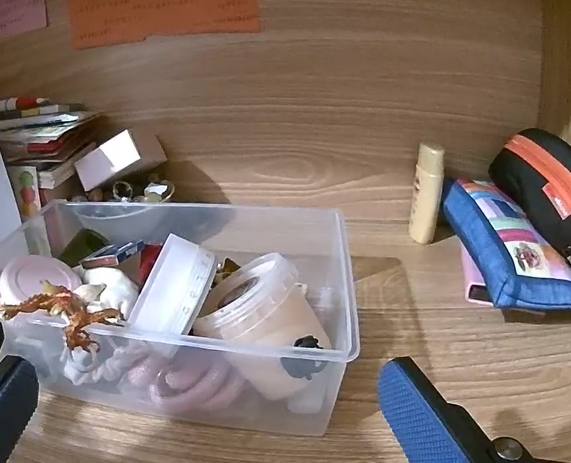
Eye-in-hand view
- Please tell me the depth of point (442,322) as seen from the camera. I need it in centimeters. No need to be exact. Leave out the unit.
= 32
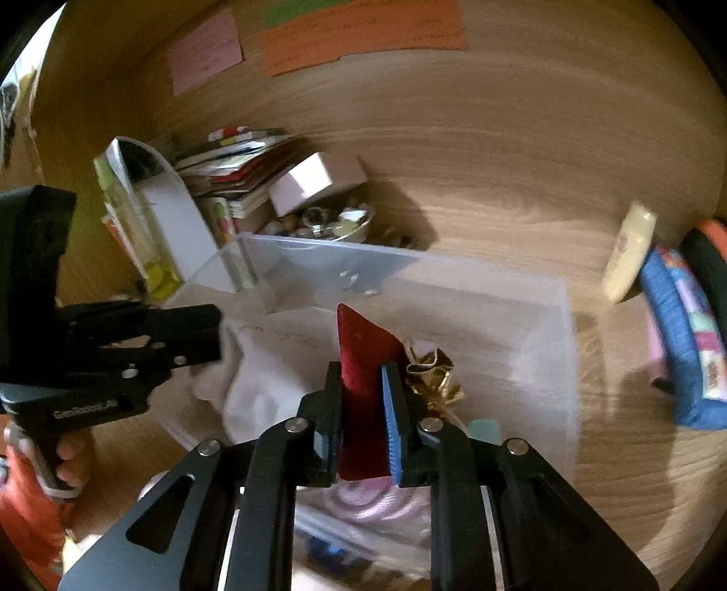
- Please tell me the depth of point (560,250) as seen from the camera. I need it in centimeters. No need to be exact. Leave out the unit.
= 24
